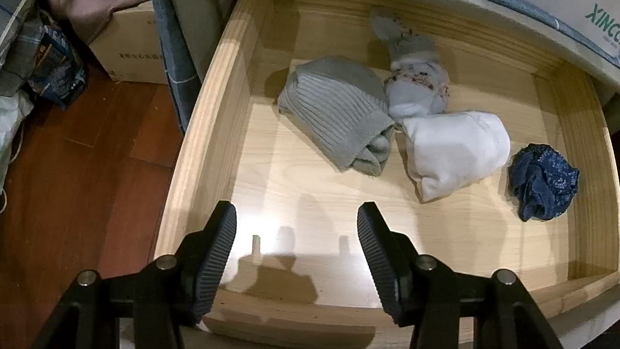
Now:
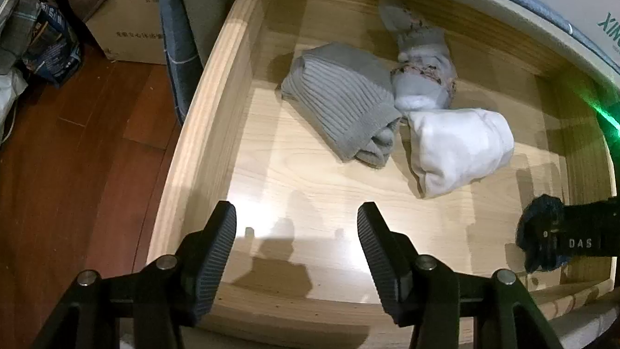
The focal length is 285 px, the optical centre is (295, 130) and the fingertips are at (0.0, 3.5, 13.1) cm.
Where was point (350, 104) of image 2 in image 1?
[344, 115]
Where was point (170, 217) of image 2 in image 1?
[173, 226]
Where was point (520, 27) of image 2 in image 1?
[504, 27]
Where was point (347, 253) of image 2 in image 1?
[348, 259]
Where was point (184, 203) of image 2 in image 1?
[186, 213]
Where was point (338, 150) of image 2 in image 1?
[335, 160]
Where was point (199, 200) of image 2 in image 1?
[201, 211]
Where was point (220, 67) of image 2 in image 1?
[216, 85]
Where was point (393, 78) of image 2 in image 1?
[386, 87]
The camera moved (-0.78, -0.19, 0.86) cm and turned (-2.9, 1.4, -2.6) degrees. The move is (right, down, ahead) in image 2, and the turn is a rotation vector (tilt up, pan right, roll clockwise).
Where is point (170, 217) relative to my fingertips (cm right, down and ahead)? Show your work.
Same point in image 1: (173, 226)
Lens distortion: too large to triangulate
Estimated depth ≈ 12.1 cm
Right of the camera ≈ -5.9 cm
Down from the camera ≈ 4.1 cm
From the fingertips = (right, down, depth) - fingertips = (-5.9, 4.1, 12.1) - (0.0, 3.5, 13.1) = (-5.9, 0.6, -1.0) cm
Between the fingers? no
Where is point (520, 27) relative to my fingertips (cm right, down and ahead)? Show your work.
Same point in image 1: (504, 27)
Lens distortion: too large to triangulate
Estimated depth ≈ 12.2 cm
Right of the camera ≈ 13.4 cm
Down from the camera ≈ -6.1 cm
From the fingertips = (right, down, depth) - fingertips = (13.4, -6.1, 12.2) - (0.0, 3.5, 13.1) = (13.4, -9.6, -0.9) cm
Between the fingers? no
